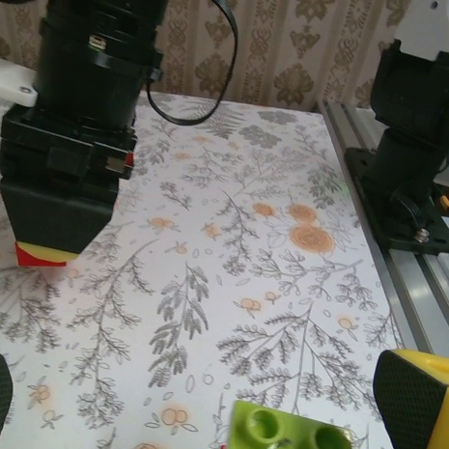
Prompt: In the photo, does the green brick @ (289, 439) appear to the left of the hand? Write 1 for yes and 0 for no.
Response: 0

